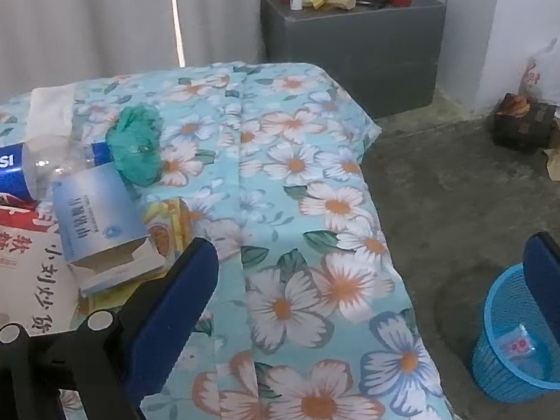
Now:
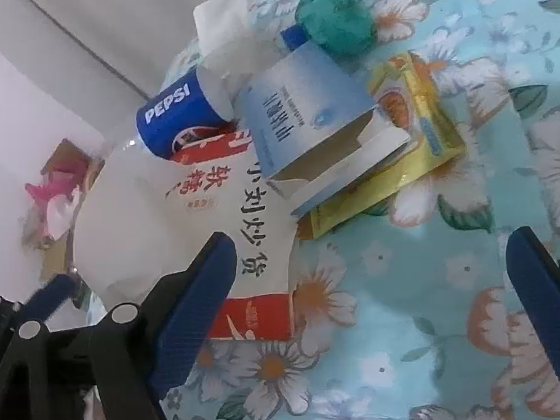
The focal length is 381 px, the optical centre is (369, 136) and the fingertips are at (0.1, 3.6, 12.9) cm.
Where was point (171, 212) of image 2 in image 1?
out of view
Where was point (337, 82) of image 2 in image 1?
[125, 206]
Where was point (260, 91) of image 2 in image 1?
[68, 190]
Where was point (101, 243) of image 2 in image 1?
out of view
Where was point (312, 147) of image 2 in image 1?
[101, 250]
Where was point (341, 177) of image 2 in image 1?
[116, 277]
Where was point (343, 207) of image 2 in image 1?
[112, 298]
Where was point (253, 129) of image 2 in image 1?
[60, 220]
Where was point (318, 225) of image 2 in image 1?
[93, 305]
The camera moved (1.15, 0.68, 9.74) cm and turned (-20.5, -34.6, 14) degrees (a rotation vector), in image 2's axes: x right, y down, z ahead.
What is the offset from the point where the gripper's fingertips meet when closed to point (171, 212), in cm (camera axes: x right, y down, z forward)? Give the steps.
In image 1: out of view, so can't triangulate
Estimated depth ≈ 20.9 cm
Right of the camera ≈ -12.2 cm
Down from the camera ≈ 4.7 cm
Offset = (right, down, depth) - fingertips = (-12.2, 4.7, 20.9) - (0.1, 3.6, 12.9) = (-12.3, 1.1, 8.0) cm
Between the fingers? no
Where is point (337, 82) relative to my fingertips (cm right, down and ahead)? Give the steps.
In image 1: (125, 206)
Lens distortion: too large to triangulate
Estimated depth ≈ 22.4 cm
Right of the camera = (x - centre x) × depth / focal length = (337 - 369) × 22.4 / 381 = -1.9 cm
Down from the camera = (y - centre y) × depth / focal length = (82 - 136) × 22.4 / 381 = -3.2 cm
Offset = (right, down, depth) - fingertips = (-1.9, -3.2, 22.4) - (0.1, 3.6, 12.9) = (-2.0, -6.8, 9.5) cm
Between the fingers? no
